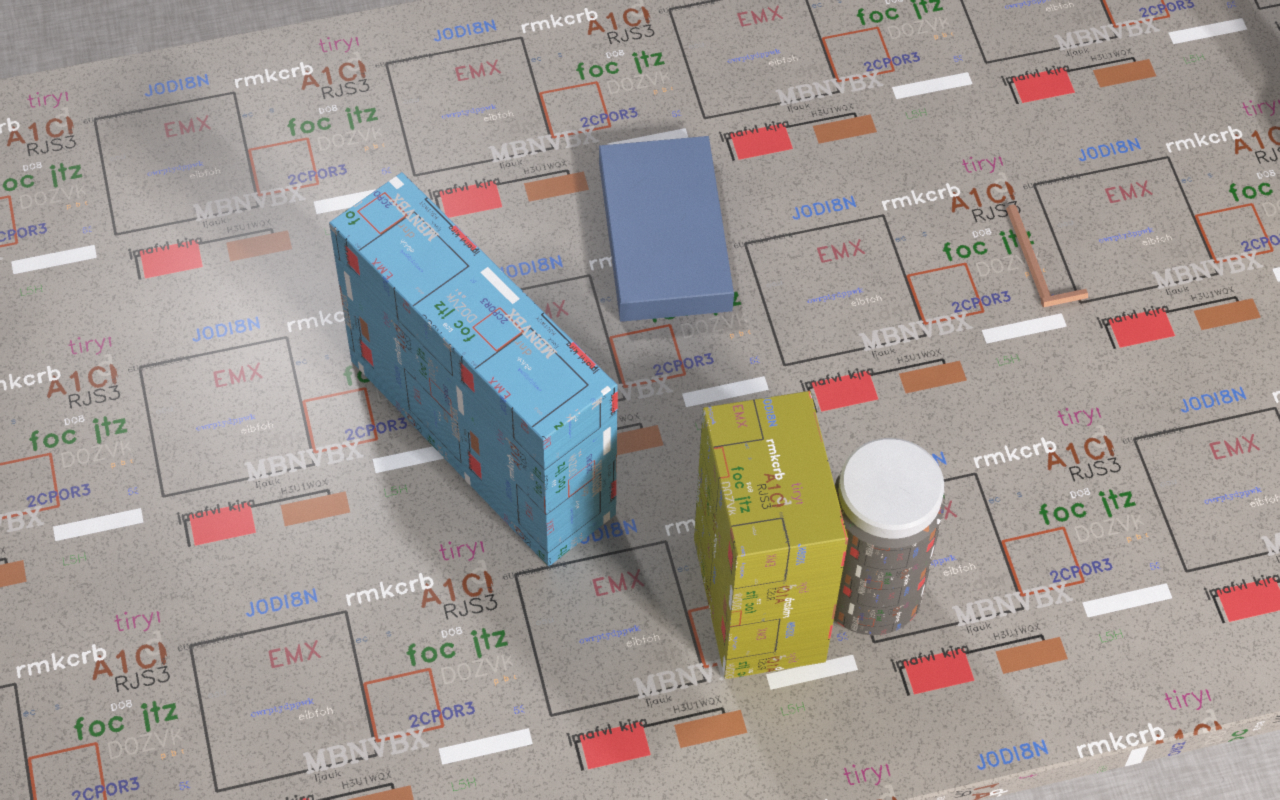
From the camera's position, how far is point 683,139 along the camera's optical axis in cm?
179.0

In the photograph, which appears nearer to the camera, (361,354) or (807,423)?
(807,423)

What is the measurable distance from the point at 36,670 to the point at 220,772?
13.6 centimetres

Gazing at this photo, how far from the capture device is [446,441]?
1664mm

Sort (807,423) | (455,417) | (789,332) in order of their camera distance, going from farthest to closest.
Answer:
(789,332) → (455,417) → (807,423)

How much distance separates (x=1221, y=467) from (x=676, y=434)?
0.353m

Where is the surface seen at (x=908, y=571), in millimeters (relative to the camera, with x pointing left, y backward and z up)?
(-159, -1555, -102)

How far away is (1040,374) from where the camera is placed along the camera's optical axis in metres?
1.728

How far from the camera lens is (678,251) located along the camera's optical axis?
174.4cm

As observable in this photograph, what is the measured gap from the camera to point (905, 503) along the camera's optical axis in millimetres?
1514

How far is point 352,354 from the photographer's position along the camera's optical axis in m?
1.714

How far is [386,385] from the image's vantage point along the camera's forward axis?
169.5cm

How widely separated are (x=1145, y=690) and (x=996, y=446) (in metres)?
0.189

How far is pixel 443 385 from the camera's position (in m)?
1.598

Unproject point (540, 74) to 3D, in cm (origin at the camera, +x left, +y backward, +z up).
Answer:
(7.0, -184.6, 22.9)

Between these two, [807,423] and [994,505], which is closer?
[807,423]

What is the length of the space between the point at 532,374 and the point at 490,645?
0.194 m
